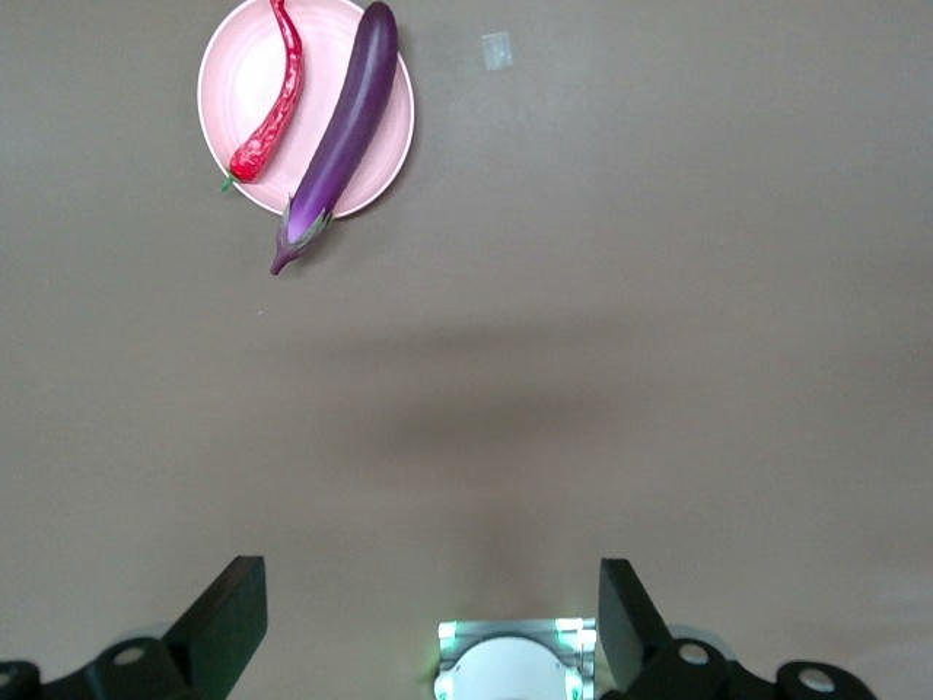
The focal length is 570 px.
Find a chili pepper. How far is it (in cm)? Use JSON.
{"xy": [257, 149], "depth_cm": 51.0}
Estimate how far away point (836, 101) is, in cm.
52.7
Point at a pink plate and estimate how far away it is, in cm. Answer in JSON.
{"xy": [244, 54], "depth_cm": 51.2}
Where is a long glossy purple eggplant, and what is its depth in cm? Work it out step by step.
Position in the image: (373, 57)
Endpoints: (322, 135), (364, 152)
Span in the image = √((364 − 322)² + (152 − 135)²) = 45 px
Real span ≈ 3.8 cm
Distance from the camera = focal length × real span / span in the image = 570 × 3.8 / 45 = 48.1 cm
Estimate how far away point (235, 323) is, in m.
0.591
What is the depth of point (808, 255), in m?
0.566
